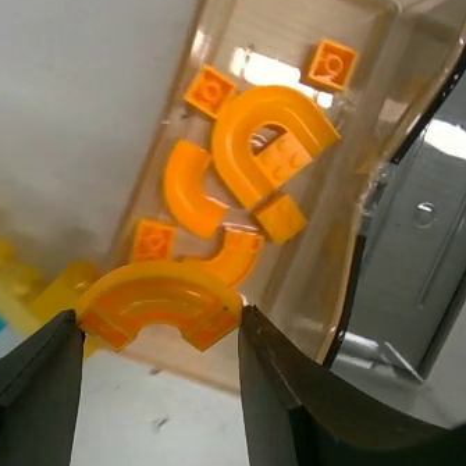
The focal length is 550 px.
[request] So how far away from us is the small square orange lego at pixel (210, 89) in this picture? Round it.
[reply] 22 cm
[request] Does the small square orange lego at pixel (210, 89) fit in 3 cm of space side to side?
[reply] yes
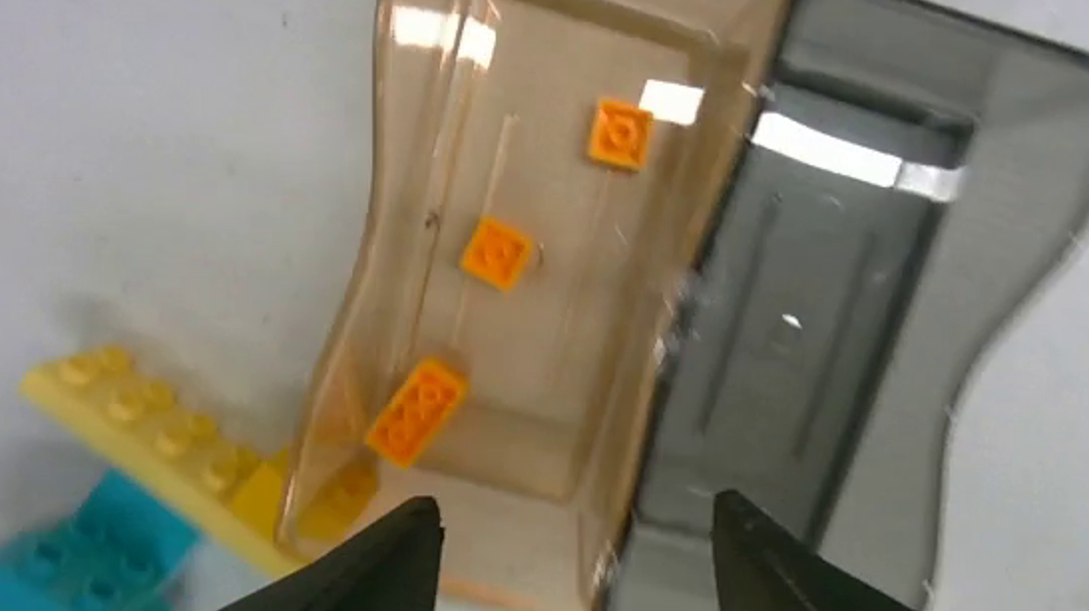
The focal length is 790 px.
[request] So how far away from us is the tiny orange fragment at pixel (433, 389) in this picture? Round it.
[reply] 24 cm
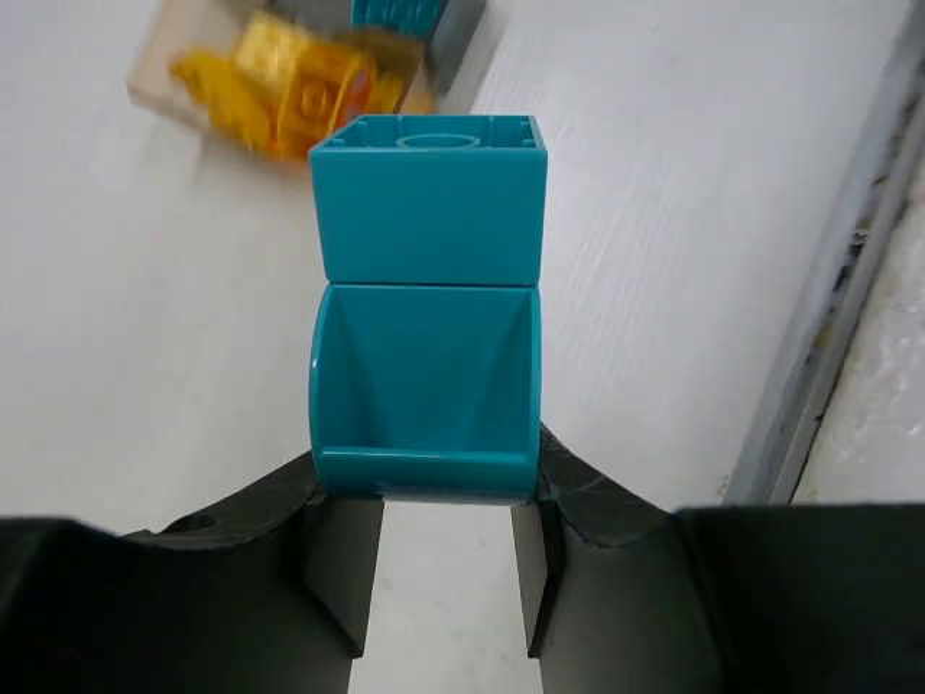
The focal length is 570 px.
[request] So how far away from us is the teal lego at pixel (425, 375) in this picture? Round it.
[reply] 9 cm
